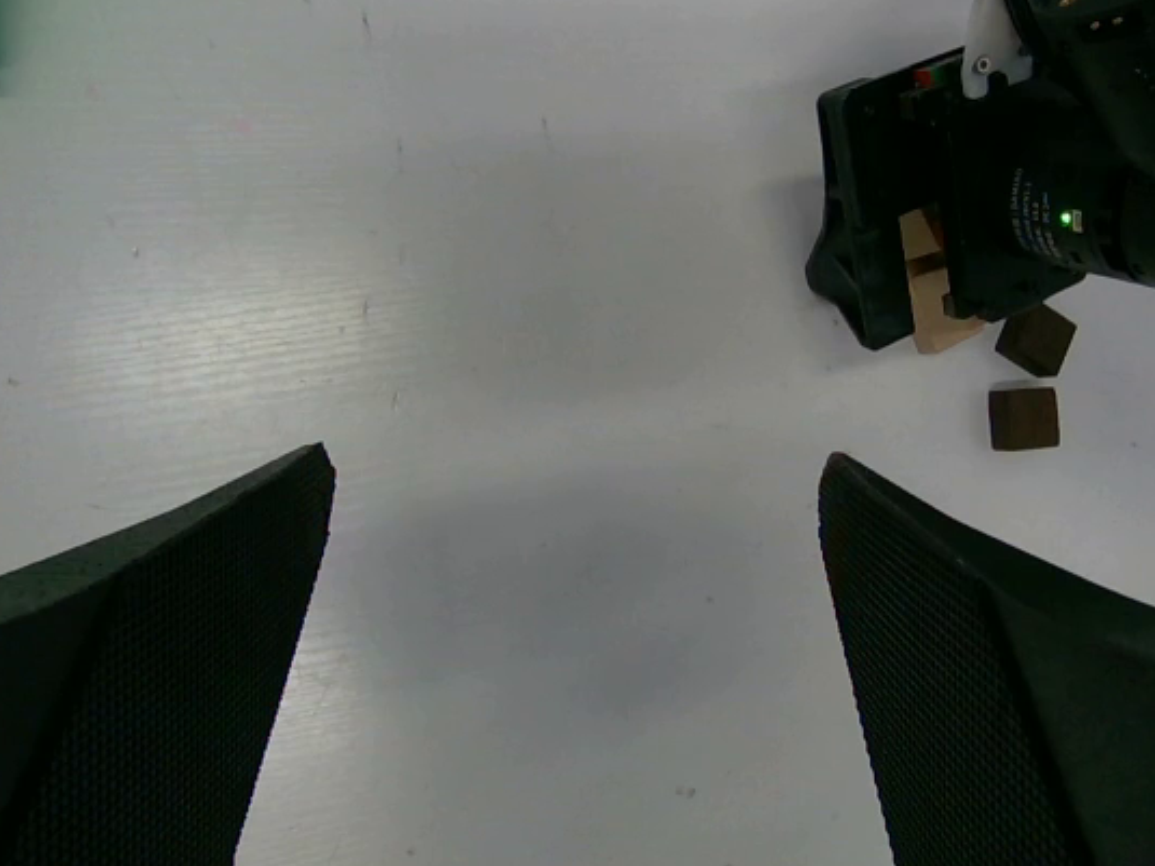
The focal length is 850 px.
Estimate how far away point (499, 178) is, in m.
0.37
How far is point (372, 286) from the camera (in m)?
0.35
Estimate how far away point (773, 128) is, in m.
0.40
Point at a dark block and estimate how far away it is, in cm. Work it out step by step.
Location: (1024, 417)
Edge pixels: (989, 417), (1056, 417)
Span in the image = 1056 − 989 = 67 px
True span ≈ 3.3 cm
Depth = focal length × true span / span in the image = 850 × 3.3 / 67 = 41.9 cm
